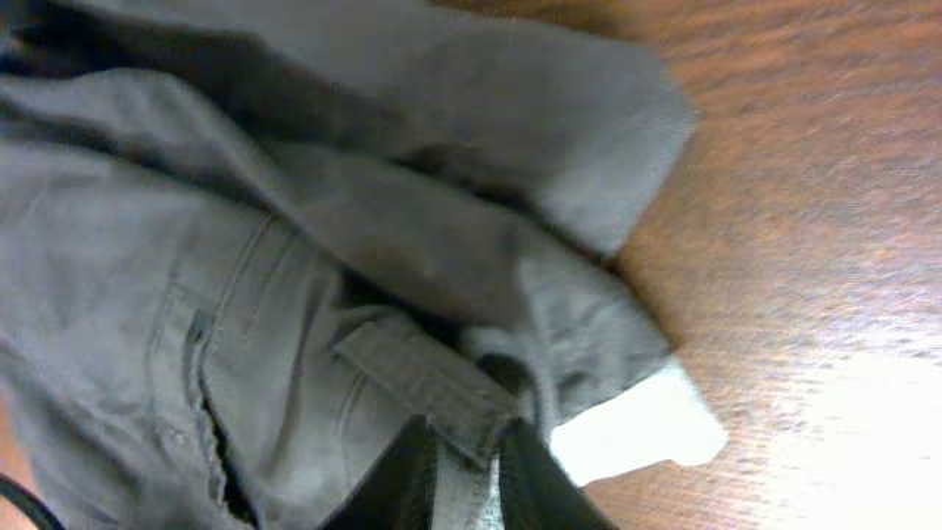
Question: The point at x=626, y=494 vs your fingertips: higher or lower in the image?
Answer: lower

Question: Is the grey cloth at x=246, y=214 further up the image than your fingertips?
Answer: yep

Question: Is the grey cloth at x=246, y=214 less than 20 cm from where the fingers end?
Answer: yep

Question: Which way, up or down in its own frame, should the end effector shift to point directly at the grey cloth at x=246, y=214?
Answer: up

